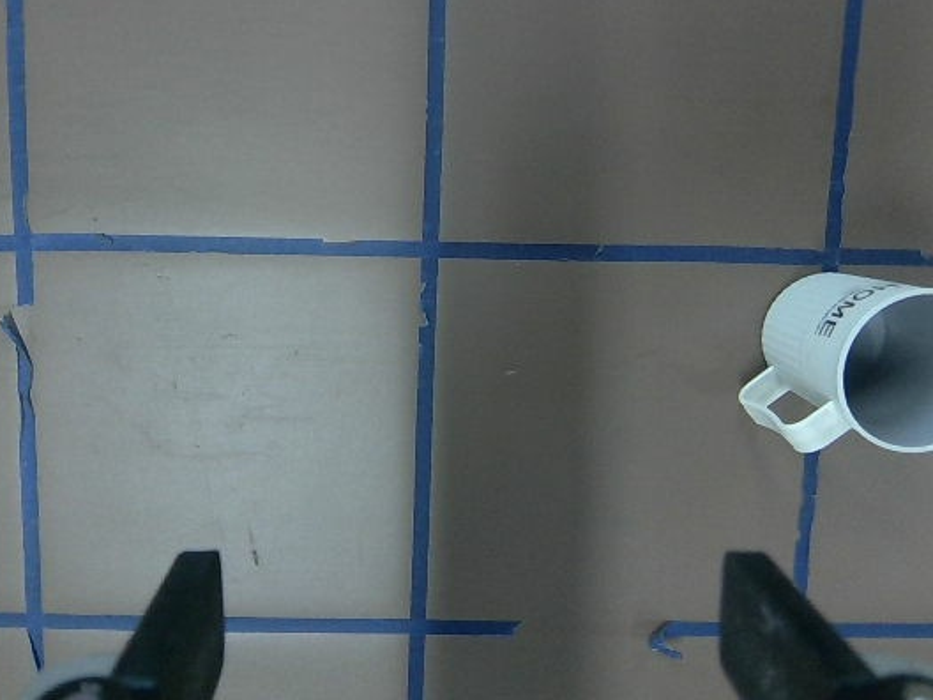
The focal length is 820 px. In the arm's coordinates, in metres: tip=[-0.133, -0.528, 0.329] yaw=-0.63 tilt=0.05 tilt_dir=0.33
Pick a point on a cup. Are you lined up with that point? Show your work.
Cup: pixel (827, 329)
Spot straight below the gripper: (413, 332)
Offset right in the image: about 0.211 m
Offset up in the image: about 0.006 m
Image right, in the arm's axes = (cos(yaw), sin(yaw)) = (cos(-0.63), sin(-0.63)) = (0.808, -0.589)
Image up, in the arm's axes = (-sin(yaw), cos(yaw)) = (0.589, 0.808)
Move = offset right * image right + offset up * image up = 0.211 * (0.808, -0.589) + 0.006 * (0.589, 0.808) = (0.174, -0.119) m
Goal = tip + move = (-0.133, -0.528) + (0.174, -0.119) = (0.041, -0.647) m
Distance to move = sqrt(0.174^2 + (-0.119)^2) = 0.211 m
Lined up (within 0.02 m)? 0.211 >= 0.02, so no
